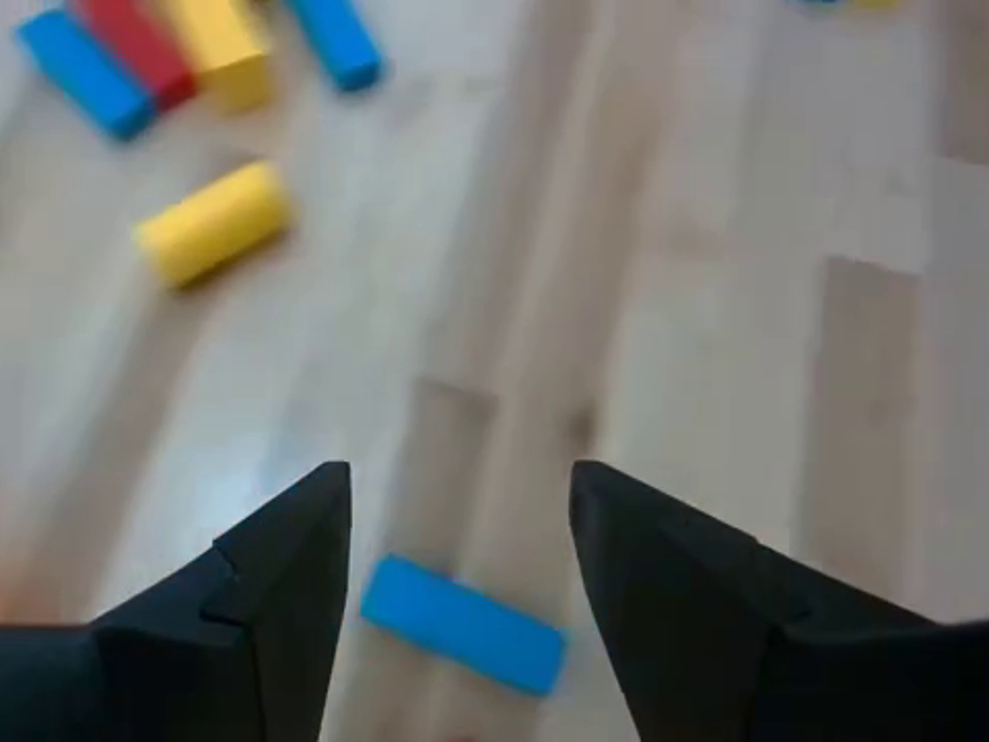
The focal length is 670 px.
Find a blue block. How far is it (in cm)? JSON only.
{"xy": [460, 621], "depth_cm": 24.2}
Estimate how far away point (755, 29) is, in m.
0.350
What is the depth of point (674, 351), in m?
0.293
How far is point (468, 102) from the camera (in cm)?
32.9
